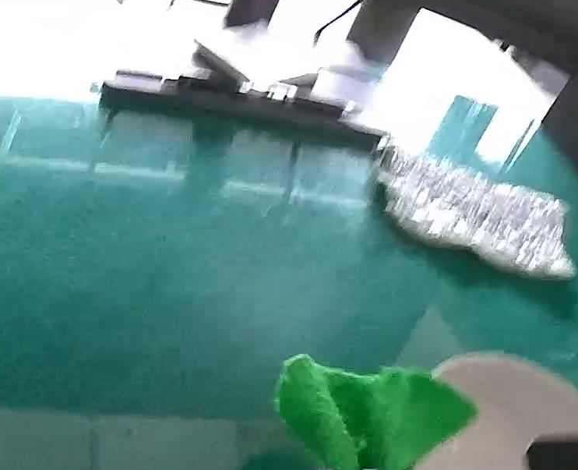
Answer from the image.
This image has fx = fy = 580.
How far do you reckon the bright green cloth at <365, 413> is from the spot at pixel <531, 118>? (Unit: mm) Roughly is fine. About 611 mm.
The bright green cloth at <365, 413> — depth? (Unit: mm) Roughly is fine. About 162 mm.
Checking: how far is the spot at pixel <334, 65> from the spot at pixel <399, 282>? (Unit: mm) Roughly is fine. About 258 mm.
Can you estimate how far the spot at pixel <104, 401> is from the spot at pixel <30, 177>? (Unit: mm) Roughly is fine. About 150 mm.
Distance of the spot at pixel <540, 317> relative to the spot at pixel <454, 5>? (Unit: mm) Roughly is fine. About 245 mm.
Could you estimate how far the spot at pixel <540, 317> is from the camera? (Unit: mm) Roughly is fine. About 357 mm.
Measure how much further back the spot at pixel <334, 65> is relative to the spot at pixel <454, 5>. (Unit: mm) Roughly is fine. About 102 mm.
